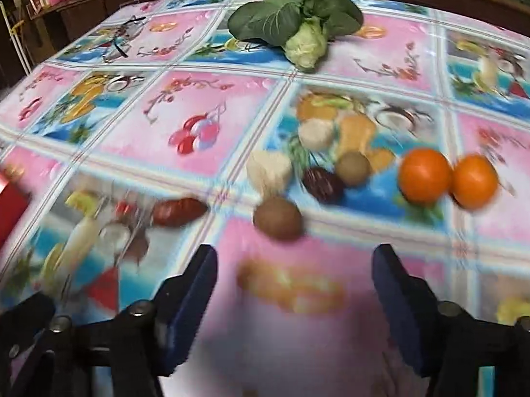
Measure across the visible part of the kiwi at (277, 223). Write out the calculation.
Actual size ≈ 2.1 cm
Edges: (264, 236), (296, 205)
Size in the image = √((296 - 264)² + (236 - 205)²) = 45 px
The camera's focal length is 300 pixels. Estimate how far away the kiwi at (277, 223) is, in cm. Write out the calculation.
Distance = focal length × actual size / size in the image = 300 × 2.1 / 45 = 14.0 cm
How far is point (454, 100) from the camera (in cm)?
23.3
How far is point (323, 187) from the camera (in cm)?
15.5
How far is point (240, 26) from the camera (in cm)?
28.3
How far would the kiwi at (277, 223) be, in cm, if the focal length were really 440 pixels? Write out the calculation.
Distance = focal length × actual size / size in the image = 440 × 2.1 / 45 = 20.5 cm
